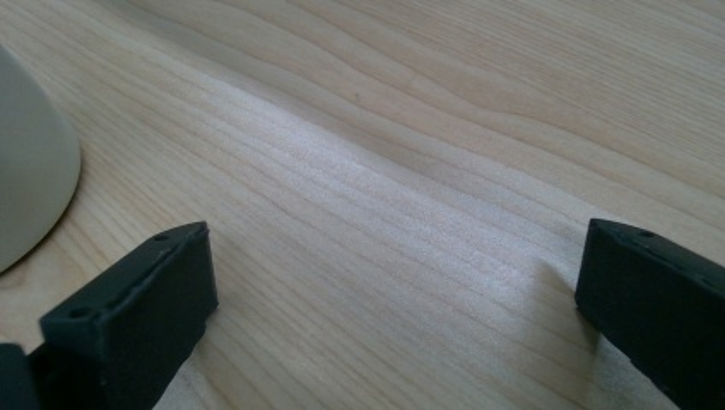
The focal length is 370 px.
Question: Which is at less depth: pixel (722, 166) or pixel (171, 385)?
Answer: Should be pixel (171, 385).

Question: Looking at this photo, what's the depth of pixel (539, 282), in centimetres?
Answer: Somewhere near 9.9 centimeters.

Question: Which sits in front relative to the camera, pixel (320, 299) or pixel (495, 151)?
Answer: It looks like pixel (320, 299) is nearer.

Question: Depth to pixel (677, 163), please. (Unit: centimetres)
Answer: The depth is 11.6 centimeters.

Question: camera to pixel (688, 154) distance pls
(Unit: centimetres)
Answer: 11.8 centimeters, roughly.

